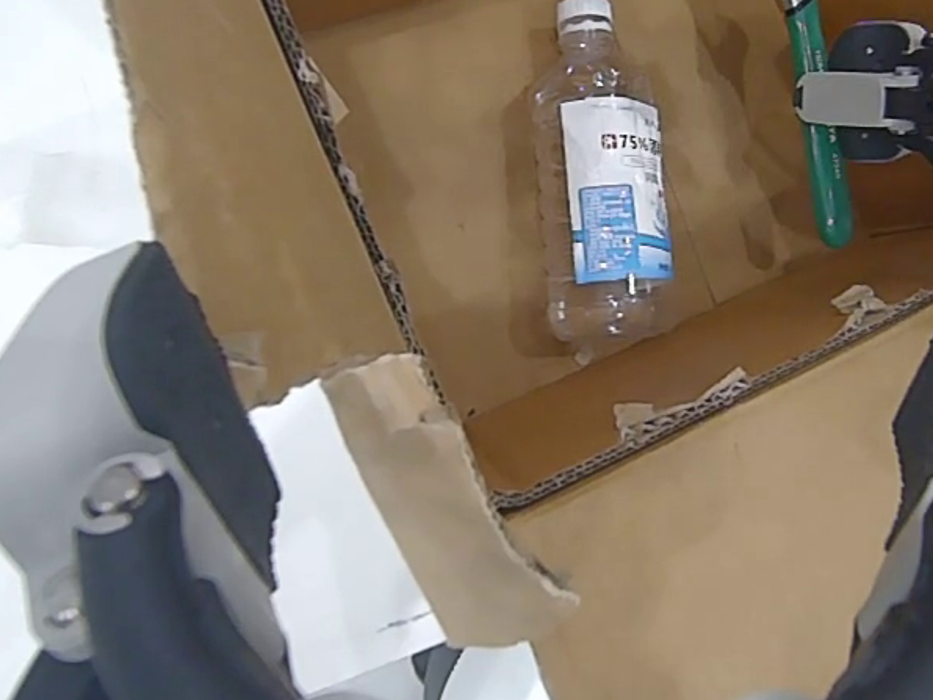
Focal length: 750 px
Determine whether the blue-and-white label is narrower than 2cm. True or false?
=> False
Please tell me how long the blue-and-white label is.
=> 9.0cm
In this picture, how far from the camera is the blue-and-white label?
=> 36.4cm
